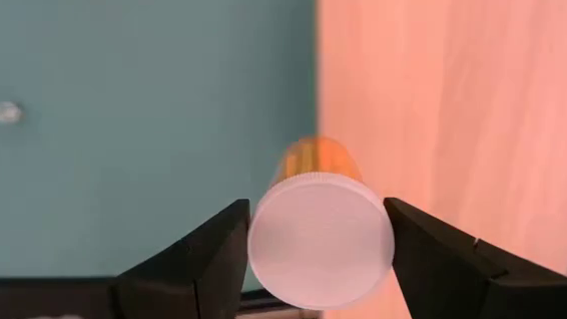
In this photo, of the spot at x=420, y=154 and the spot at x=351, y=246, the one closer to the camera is the spot at x=351, y=246.
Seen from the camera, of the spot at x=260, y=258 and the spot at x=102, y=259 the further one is the spot at x=102, y=259.
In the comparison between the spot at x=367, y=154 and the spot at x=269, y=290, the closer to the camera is the spot at x=269, y=290.
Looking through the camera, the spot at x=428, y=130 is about 20 centimeters away.
